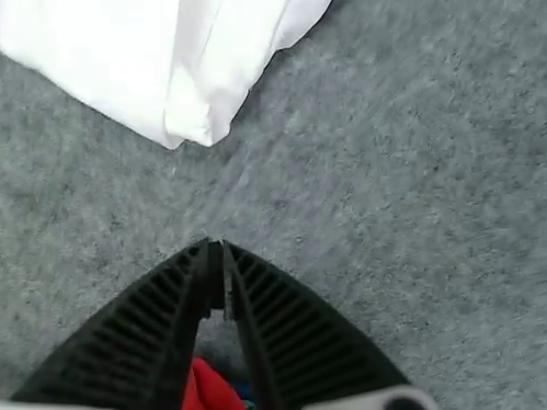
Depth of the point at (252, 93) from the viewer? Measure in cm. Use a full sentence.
The distance between the lens and the point at (252, 93) is 20.8 cm.

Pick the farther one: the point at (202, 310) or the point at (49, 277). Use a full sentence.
Seen from the camera, of the point at (202, 310) and the point at (49, 277) the further one is the point at (49, 277).

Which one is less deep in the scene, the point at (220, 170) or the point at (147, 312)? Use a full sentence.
In this photo, of the point at (220, 170) and the point at (147, 312), the one closer to the camera is the point at (147, 312).

